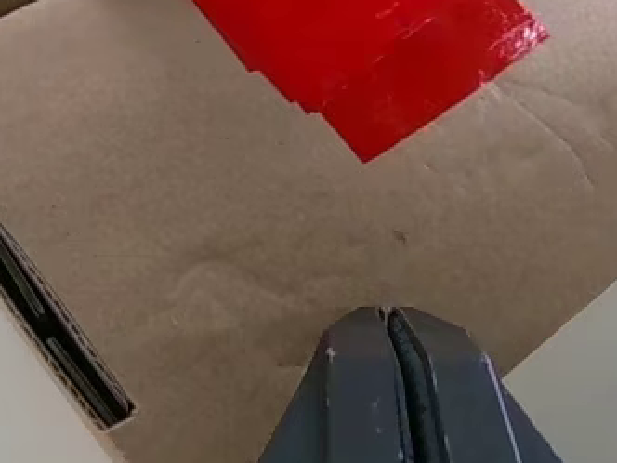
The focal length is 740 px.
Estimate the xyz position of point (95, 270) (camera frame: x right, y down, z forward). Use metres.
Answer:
(-0.029, 0.005, 0.100)

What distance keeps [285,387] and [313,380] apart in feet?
0.070

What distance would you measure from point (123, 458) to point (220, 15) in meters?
0.071

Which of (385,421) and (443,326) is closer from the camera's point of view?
(385,421)

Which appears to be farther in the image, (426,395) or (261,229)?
(261,229)

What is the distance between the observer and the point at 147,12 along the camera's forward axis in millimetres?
119

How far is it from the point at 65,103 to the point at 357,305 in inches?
2.05

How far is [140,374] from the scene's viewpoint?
0.096 meters

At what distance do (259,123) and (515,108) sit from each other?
4.3 centimetres

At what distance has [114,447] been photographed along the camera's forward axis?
92 millimetres

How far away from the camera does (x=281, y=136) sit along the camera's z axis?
113mm

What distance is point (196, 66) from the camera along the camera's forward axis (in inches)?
4.59

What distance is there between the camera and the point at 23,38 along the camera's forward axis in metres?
0.114

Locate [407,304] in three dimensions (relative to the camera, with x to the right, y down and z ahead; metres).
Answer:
(0.014, 0.010, 0.105)

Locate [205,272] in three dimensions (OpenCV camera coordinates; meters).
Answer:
(-0.014, 0.006, 0.102)

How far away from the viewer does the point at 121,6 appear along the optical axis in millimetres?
119

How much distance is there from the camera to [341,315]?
0.103 meters

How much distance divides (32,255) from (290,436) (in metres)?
0.051

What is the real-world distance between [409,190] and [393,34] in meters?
0.029

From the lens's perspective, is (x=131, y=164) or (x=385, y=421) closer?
(x=385, y=421)

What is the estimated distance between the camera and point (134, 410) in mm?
94
